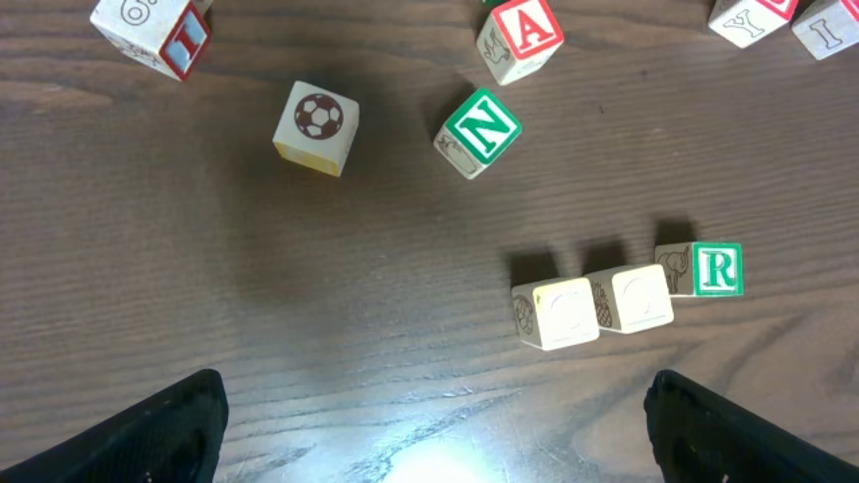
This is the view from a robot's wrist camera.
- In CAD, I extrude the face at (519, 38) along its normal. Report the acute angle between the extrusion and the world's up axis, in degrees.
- 1 degree
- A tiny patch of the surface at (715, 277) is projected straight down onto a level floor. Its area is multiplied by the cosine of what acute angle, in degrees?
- 2 degrees
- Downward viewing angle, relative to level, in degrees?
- 79 degrees
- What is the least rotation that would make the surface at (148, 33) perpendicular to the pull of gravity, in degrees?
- 1 degree
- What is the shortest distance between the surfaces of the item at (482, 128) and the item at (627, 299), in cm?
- 7.6 centimetres
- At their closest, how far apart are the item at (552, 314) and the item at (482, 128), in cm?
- 5.8 centimetres
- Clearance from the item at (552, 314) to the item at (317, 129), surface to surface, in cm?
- 10.1 centimetres
